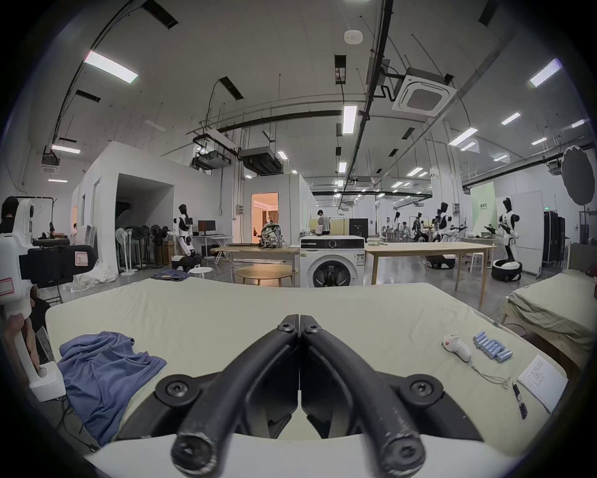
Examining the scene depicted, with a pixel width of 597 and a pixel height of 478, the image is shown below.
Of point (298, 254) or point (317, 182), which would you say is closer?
point (298, 254)

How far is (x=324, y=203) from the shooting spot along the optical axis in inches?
338.17

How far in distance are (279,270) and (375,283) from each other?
110.8cm

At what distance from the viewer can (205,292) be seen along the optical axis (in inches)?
36.80

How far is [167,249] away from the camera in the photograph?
161.85 inches

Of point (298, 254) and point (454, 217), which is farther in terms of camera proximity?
point (454, 217)

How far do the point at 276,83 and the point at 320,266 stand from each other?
5434mm

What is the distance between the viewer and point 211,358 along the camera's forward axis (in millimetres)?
399

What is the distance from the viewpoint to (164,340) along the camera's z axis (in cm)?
42.5

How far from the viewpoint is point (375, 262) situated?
5.125 ft

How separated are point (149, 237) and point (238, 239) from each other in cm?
338.1

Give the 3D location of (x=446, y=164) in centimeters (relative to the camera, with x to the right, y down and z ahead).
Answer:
(552.2, -277.9, 465.8)

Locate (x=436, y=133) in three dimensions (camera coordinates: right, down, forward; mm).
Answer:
(5322, -4095, 4645)

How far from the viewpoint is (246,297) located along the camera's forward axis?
91.2 cm

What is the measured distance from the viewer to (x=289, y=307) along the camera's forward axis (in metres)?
0.803

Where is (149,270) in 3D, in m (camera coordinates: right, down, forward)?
(-3.750, 0.789, 3.361)

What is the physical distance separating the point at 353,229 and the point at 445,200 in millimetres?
4284

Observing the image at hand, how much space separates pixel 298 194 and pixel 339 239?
17.718 ft

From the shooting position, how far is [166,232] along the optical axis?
3.846 m

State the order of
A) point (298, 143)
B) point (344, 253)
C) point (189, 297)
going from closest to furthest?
point (189, 297) → point (344, 253) → point (298, 143)

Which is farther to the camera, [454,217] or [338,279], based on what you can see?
[454,217]

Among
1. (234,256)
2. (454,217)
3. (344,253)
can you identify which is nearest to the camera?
(344,253)

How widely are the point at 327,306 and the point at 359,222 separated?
25.614 ft
